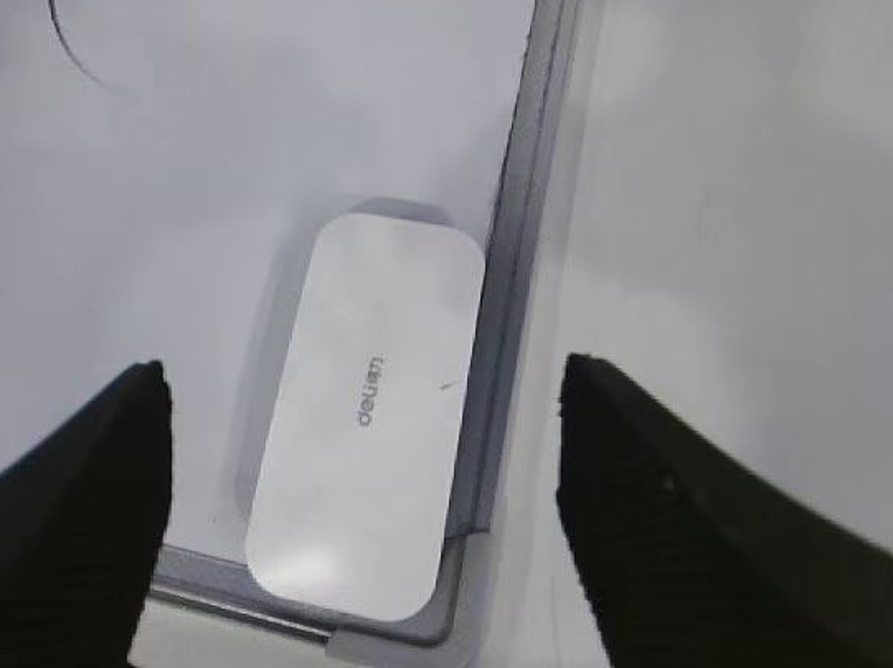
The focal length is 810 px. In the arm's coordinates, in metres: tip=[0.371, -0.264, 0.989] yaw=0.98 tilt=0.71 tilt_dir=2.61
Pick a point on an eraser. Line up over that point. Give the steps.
Eraser: at (365, 429)
Where the gripper would land: (374, 445)
Error right in the picture ≈ -0.003 m
Error up in the picture ≈ 0.005 m
Picture right, in the arm's axes = (cos(yaw), sin(yaw)) = (cos(0.98), sin(0.98)) = (0.557, 0.830)
Picture up, in the arm's axes = (-sin(yaw), cos(yaw)) = (-0.830, 0.557)
Move = error right · picture right + error up · picture up = -0.003 · (0.557, 0.830) + 0.005 · (-0.830, 0.557) = (-0.006, 0.000) m
New position = tip + move = (0.371, -0.264) + (-0.006, 0.000) = (0.365, -0.264) m
Distance to move = √((-0.006)² + 0.000²) = 0.006 m
Lined up to begin with (within 0.02 m)? 0.006 < 0.02, so yes
